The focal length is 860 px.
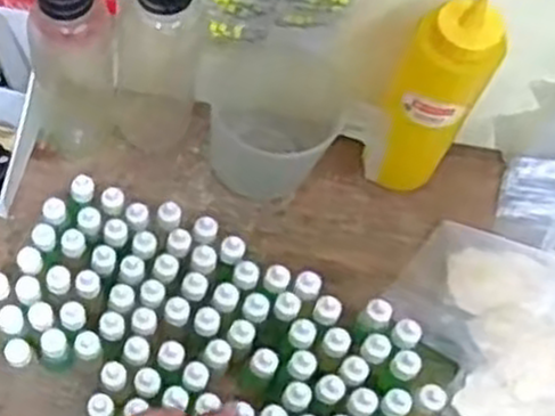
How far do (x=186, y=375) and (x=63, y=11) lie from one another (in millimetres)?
273

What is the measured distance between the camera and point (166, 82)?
27.49 inches

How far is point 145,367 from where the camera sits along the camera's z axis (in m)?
0.616

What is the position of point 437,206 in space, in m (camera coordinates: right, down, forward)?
(0.123, -0.001, 0.755)

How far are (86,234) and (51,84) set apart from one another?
142 millimetres

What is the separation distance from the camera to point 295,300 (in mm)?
653

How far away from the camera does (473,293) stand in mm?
721

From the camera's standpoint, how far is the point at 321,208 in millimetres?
745

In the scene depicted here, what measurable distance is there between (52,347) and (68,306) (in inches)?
1.30

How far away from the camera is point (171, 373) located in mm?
616

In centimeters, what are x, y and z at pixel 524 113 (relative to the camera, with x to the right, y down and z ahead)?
(18.6, -7.5, 74.4)

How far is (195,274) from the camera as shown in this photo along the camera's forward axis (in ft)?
2.133

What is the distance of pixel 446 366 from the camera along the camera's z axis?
695 millimetres

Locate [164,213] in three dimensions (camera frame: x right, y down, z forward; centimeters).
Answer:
(-9.0, 0.5, 66.6)

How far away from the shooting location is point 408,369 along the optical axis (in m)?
0.644
